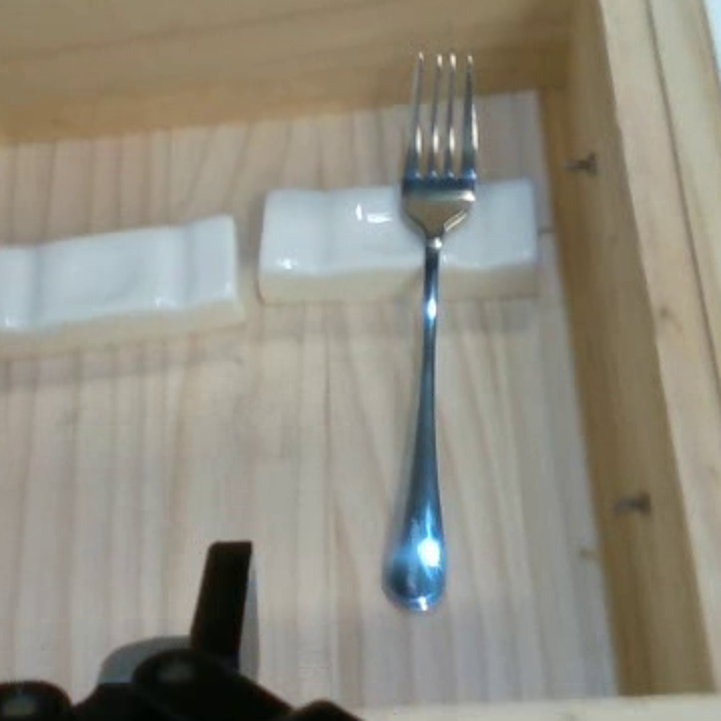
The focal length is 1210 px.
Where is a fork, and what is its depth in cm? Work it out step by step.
Pixel: (438, 191)
Edge pixels: (420, 609), (445, 58)
Span in pixels = sqrt((445 - 420)^2 + (609 - 58)^2) = 552 px
Real span ≈ 21.0 cm
Depth = focal length * real span / span in pixels = 1210 * 21.0 / 552 = 46.0 cm
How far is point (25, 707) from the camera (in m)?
0.12
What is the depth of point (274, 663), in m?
0.41
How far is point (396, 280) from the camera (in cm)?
44.7
